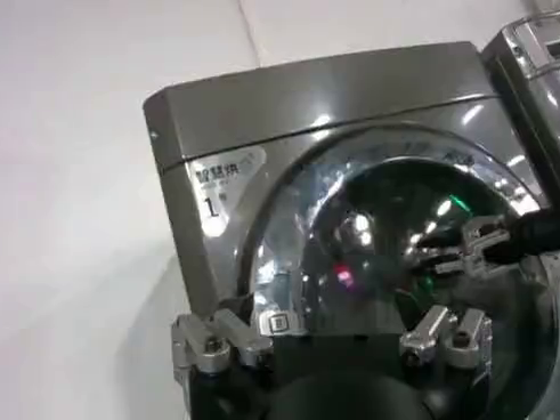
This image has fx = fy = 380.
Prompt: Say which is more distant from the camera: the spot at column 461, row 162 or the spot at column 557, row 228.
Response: The spot at column 461, row 162

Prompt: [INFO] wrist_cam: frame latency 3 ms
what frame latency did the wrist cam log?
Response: The logged frame latency is 3 ms.

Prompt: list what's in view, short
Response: grey machine, round dark door, label, metal gripper parts, pale surface

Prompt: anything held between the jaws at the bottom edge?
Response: nothing visible between them

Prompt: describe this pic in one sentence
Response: A tilted close view of a shiny grey machine with a round dark door and a label on its upper left, with metal gripper jaws at the bottom and another metal gripper-like shape on the right.

